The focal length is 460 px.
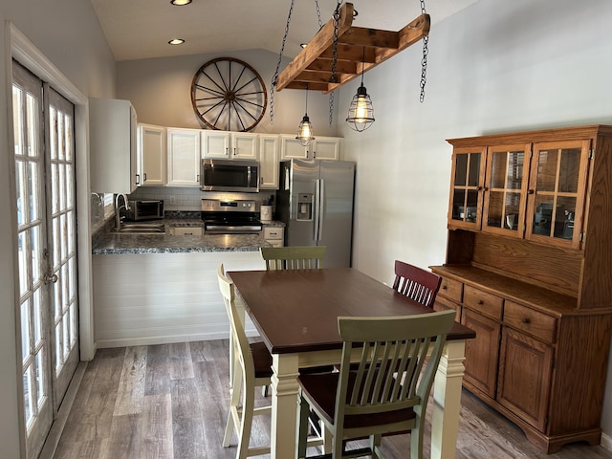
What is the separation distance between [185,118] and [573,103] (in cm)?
466

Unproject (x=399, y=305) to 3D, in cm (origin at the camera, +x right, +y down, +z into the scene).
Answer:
(48, 40, 242)

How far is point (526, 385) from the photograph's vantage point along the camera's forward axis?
8.98ft

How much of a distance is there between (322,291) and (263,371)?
0.58 m

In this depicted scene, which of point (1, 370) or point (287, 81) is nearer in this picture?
point (1, 370)

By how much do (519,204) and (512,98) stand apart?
0.93 m

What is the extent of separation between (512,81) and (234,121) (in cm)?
388

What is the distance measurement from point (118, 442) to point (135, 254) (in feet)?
5.34

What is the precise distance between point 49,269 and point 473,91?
329cm

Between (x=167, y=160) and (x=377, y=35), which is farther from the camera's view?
(x=167, y=160)

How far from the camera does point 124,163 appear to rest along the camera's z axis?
365 cm

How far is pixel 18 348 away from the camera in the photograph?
74.5 inches

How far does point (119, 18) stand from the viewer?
3.97 meters

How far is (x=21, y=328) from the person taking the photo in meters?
2.03

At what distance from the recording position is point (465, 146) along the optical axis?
3373mm

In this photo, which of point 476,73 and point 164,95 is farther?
point 164,95

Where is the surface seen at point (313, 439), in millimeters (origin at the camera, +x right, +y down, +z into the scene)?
(37, 1093, 2422)

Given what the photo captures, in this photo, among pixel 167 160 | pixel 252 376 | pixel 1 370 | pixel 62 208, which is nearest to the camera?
pixel 1 370

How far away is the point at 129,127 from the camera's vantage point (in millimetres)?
3648

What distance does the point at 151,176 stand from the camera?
5.71 m

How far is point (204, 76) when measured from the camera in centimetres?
613

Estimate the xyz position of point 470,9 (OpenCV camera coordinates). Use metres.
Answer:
(1.33, -1.78, 3.76)

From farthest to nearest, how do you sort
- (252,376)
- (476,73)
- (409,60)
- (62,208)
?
(409,60) > (476,73) > (62,208) > (252,376)
